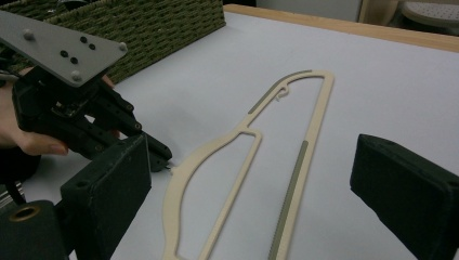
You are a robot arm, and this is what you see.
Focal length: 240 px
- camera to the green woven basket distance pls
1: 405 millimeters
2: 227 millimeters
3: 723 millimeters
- 1
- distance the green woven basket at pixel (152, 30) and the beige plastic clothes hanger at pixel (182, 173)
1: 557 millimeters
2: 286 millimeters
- 2
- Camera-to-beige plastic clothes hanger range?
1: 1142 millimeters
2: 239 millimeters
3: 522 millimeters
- 2
